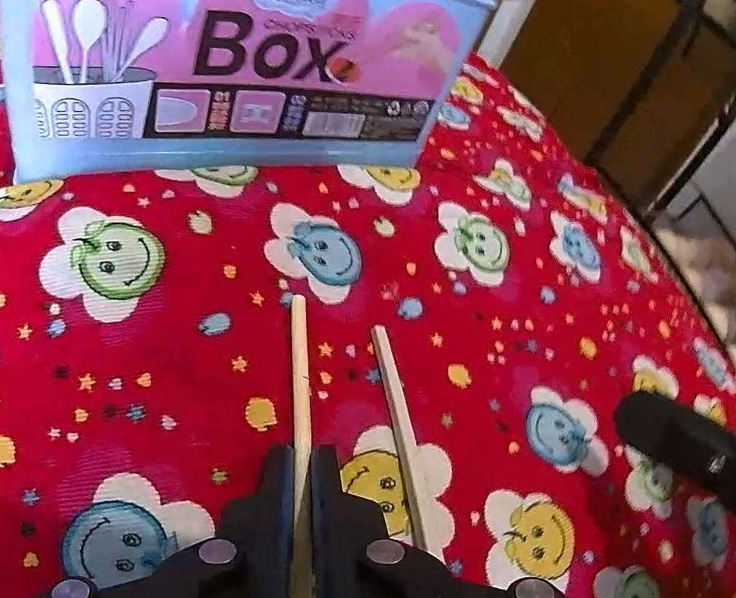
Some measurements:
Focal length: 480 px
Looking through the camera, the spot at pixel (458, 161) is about 27.1 centimeters away.
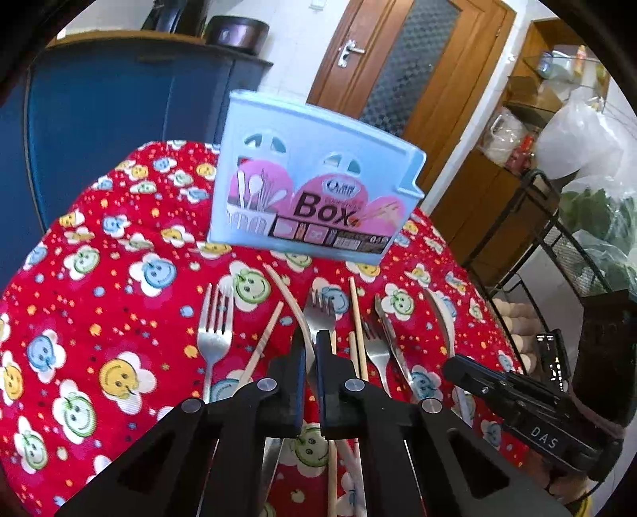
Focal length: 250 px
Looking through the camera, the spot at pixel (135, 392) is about 10.3 centimeters away.
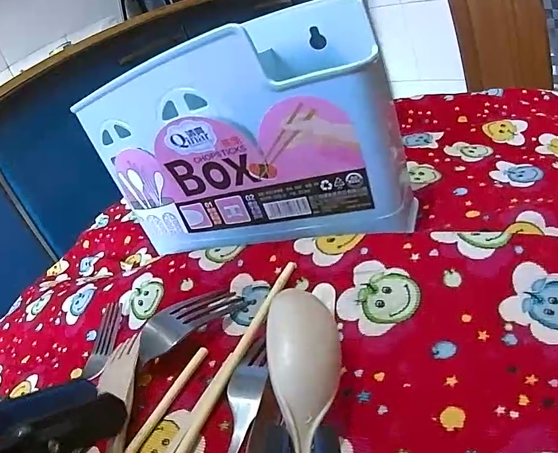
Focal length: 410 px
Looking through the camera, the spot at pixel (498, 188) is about 23.7 centimeters away.
